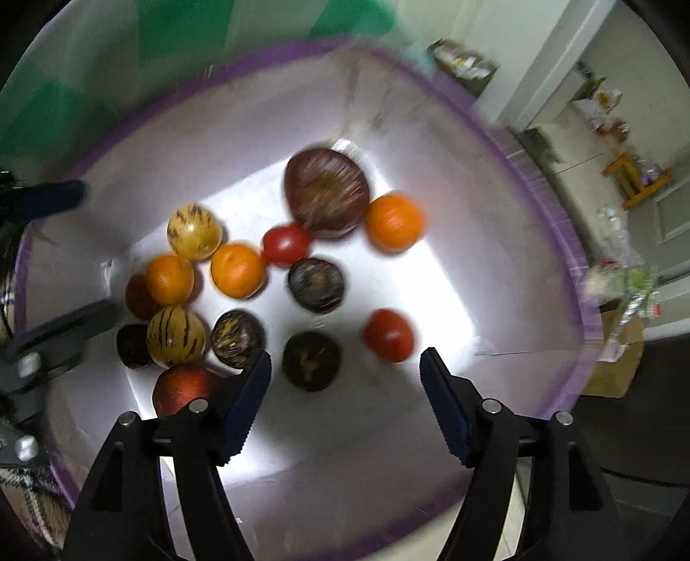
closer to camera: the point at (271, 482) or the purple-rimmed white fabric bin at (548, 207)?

the purple-rimmed white fabric bin at (548, 207)

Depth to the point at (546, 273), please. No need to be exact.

11 centimetres

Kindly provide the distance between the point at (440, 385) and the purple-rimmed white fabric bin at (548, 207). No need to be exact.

10 centimetres

